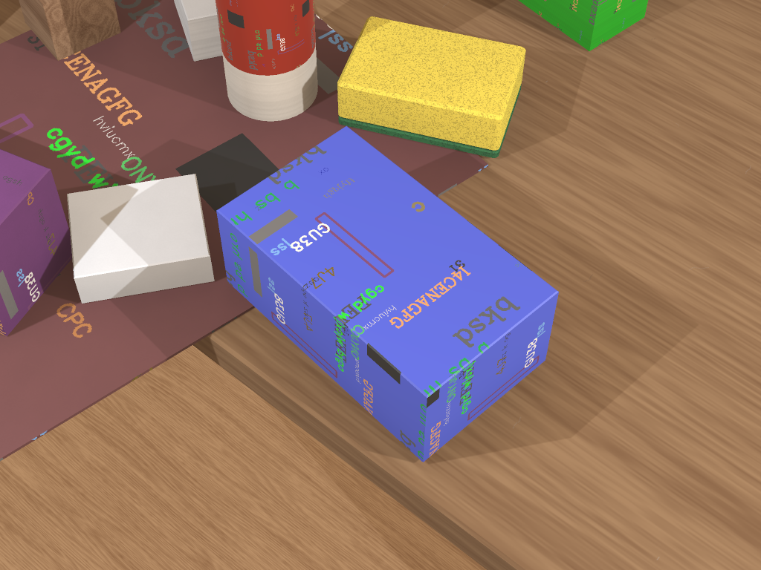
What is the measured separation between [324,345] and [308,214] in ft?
0.235

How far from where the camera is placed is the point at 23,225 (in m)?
0.666

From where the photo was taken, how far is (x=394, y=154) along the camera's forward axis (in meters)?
0.779

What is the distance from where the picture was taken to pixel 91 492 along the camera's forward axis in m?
1.434

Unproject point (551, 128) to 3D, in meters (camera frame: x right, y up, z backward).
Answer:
(0.111, 0.102, -0.797)

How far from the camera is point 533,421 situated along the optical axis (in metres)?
0.662

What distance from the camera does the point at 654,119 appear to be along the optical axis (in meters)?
0.802

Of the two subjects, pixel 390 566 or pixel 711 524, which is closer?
pixel 711 524

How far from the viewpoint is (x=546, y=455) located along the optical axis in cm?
64.9

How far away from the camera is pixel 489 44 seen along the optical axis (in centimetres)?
78.8

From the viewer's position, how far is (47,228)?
689 millimetres

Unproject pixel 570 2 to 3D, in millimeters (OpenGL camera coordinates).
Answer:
(128, 191, -829)

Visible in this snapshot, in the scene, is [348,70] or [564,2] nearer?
[348,70]

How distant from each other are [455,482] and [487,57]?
0.942 ft

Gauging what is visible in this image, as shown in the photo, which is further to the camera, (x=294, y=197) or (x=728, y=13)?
(x=728, y=13)

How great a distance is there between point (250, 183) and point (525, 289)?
21.4 centimetres

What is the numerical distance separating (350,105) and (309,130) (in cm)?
3.3
